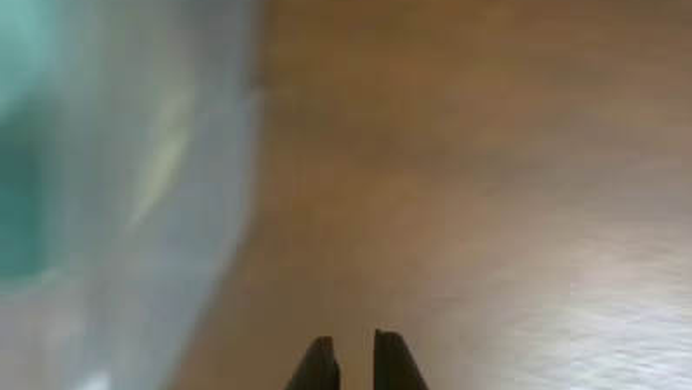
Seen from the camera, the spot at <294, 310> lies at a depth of 24 centimetres.
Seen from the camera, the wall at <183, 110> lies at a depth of 22 centimetres.
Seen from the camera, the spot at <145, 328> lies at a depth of 25 centimetres.
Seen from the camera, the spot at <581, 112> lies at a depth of 20 centimetres.
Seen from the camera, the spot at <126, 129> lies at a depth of 22 centimetres.
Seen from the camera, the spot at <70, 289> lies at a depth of 25 centimetres.
